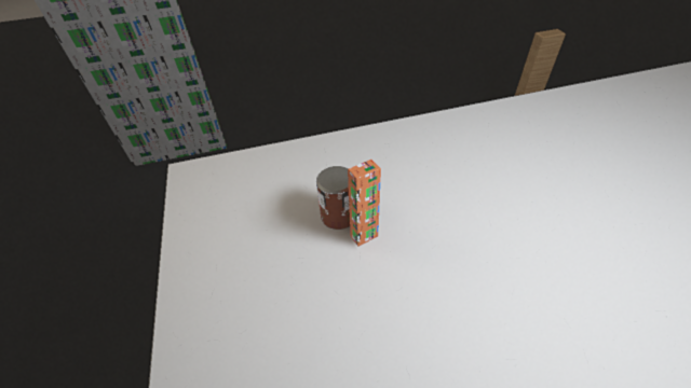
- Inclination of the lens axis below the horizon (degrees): 46°
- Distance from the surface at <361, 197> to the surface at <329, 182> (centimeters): 8.5 cm
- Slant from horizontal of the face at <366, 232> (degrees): 90°
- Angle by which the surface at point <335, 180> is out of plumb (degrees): 90°
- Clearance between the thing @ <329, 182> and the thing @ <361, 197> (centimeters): 2.0 cm
